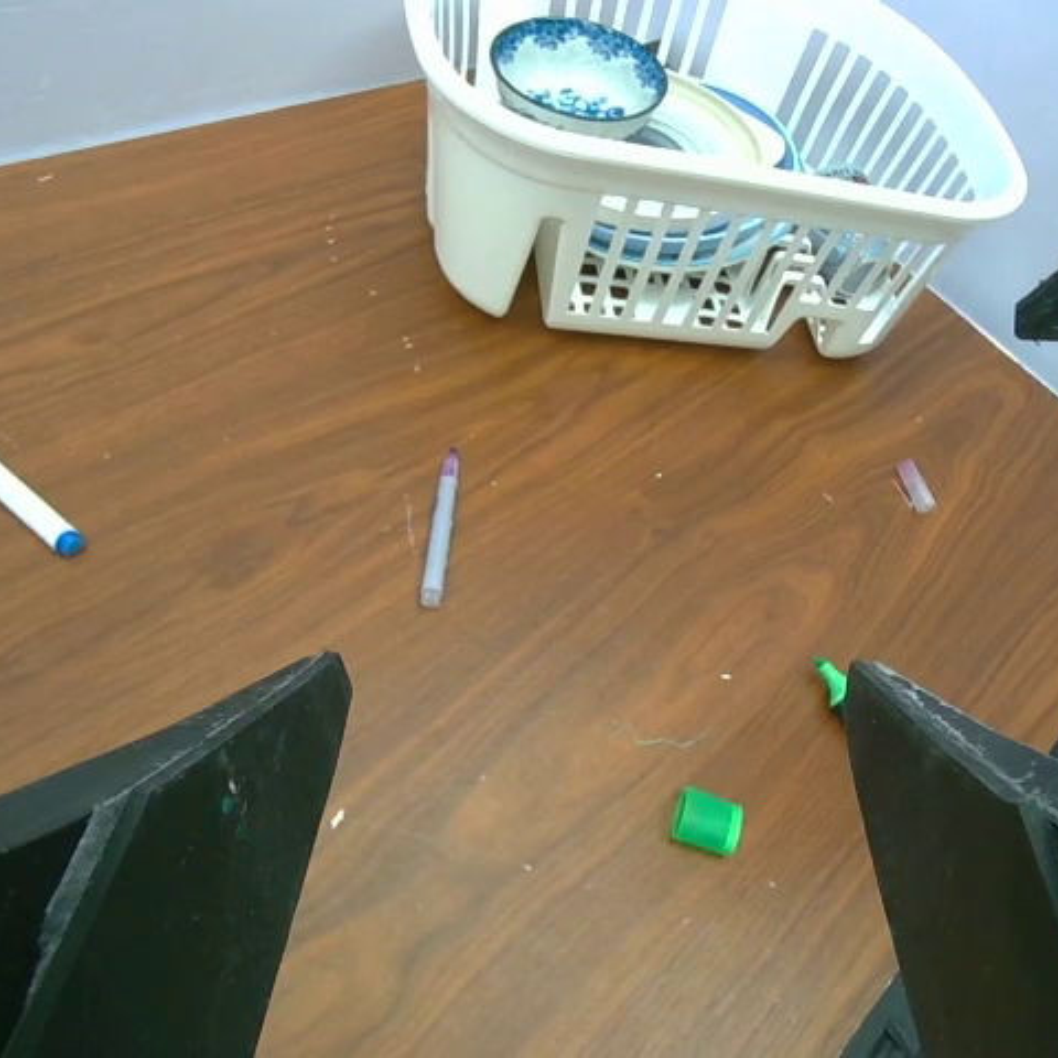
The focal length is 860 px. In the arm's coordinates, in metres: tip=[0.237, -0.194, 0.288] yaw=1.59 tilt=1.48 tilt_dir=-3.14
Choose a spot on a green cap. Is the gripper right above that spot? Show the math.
Green cap: at (706, 821)
Going straight down, the gripper lands at: (453, 966)
Offset right in the picture ~ 0.111 m
Offset up in the picture ~ 0.067 m
Picture right, in the arm's axes = (cos(yaw), sin(yaw)) = (cos(1.59), sin(1.59)) = (-0.019, 1.000)
Picture up, in the arm's axes = (-sin(yaw), cos(yaw)) = (-1.000, -0.019)
Move = offset right * picture right + offset up * picture up = 0.111 * (-0.019, 1.000) + 0.067 * (-1.000, -0.019) = (-0.069, 0.110) m
Target = tip + move = (0.237, -0.194) + (-0.069, 0.110) = (0.168, -0.084) m
Distance to move = sqrt((-0.069)**2 + 0.110**2) = 0.130 m
Lined up (within 0.02 m)? 0.130 >= 0.02, so no
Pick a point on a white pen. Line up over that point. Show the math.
White pen: at (1, 483)
Going straight down, the gripper lands at: (453, 966)
Offset right in the picture ~ -0.247 m
Offset up in the picture ~ 0.201 m
Picture right, in the arm's axes = (cos(yaw), sin(yaw)) = (cos(1.59), sin(1.59)) = (-0.019, 1.000)
Picture up, in the arm's axes = (-sin(yaw), cos(yaw)) = (-1.000, -0.019)
Move = offset right * picture right + offset up * picture up = -0.247 * (-0.019, 1.000) + 0.201 * (-1.000, -0.019) = (-0.196, -0.251) m
Target = tip + move = (0.237, -0.194) + (-0.196, -0.251) = (0.041, -0.445) m
Distance to move = sqrt((-0.196)**2 + (-0.251)**2) = 0.318 m
Already lined up (within 0.02 m)? 0.318 >= 0.02, so no
